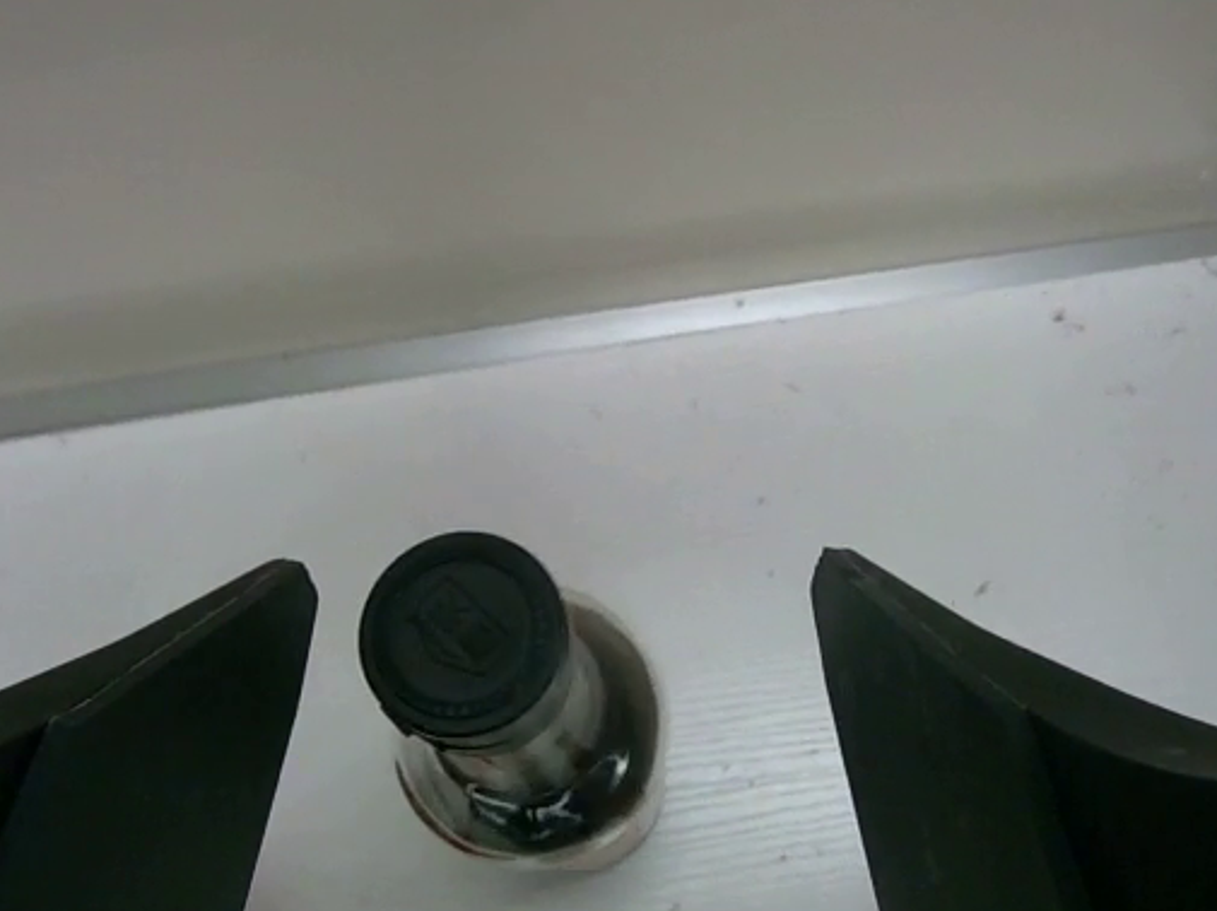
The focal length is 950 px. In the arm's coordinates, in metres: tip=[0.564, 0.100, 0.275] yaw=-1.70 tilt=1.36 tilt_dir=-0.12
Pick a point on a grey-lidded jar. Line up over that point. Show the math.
Grey-lidded jar: at (516, 692)
Going straight down, the gripper lands at: (560, 577)
Gap right in the image ≈ -0.005 m
Gap up in the image ≈ -0.020 m
Image right, in the arm's axes = (cos(yaw), sin(yaw)) = (cos(-1.70), sin(-1.70)) = (-0.129, -0.992)
Image up, in the arm's axes = (-sin(yaw), cos(yaw)) = (0.992, -0.129)
Move = gap right × image right + gap up × image up = -0.005 × (-0.129, -0.992) + (-0.020) × (0.992, -0.129) = (-0.019, 0.008) m
Target = tip + move = (0.564, 0.100) + (-0.019, 0.008) = (0.545, 0.108) m
Distance to move = √((-0.019)² + 0.008²) = 0.021 m
Already lined up (within 0.02 m)? 0.021 ≥ 0.02, so no
